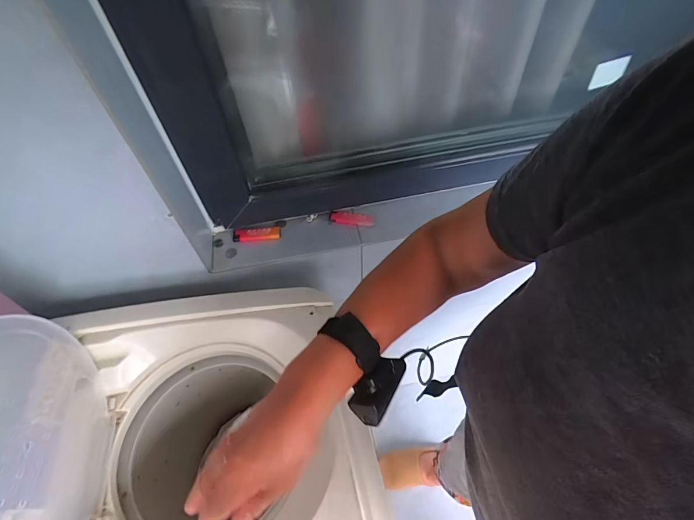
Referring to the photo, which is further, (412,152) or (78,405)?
(412,152)

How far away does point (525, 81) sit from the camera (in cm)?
75.9

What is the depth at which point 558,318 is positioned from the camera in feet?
0.77

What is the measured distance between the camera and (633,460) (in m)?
0.18

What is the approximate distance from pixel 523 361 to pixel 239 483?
237mm

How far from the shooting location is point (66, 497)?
1.346 feet

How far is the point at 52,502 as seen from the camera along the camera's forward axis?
0.39 meters

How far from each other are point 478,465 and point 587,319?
20.6cm

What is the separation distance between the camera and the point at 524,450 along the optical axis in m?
0.24

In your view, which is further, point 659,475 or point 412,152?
point 412,152

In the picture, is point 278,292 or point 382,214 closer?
point 278,292

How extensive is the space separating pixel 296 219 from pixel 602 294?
1.655ft

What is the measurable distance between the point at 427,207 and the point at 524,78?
378 millimetres

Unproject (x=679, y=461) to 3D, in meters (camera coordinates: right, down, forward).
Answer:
(0.149, 0.090, 0.161)

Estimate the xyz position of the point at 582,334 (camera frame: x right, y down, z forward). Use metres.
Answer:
(0.140, 0.045, 0.214)

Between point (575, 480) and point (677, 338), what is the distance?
4.21 inches

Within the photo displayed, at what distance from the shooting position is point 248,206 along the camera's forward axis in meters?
0.60

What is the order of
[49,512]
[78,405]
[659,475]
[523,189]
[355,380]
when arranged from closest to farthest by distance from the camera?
1. [659,475]
2. [523,189]
3. [355,380]
4. [49,512]
5. [78,405]

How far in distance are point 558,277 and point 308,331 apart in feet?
1.21

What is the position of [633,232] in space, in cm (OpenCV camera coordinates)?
(15.0, -1.4, 18.9)

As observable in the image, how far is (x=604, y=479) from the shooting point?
195 mm

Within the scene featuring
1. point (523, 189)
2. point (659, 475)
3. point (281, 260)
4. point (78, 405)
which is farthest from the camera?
point (281, 260)

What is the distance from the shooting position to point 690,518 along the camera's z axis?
15.7 centimetres
